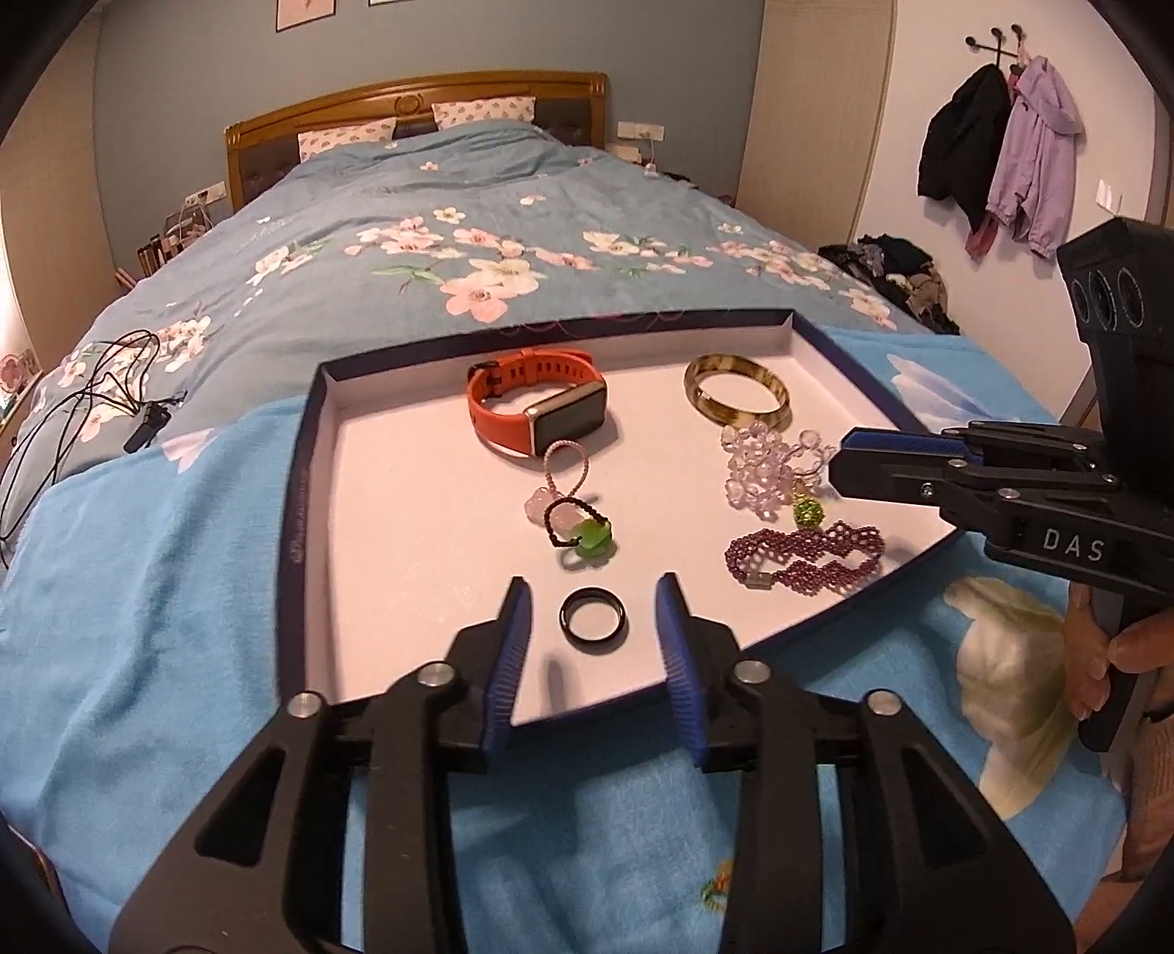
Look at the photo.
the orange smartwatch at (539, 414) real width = 63 mm
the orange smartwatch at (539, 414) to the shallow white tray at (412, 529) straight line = 70 mm
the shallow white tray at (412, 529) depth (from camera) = 169 mm
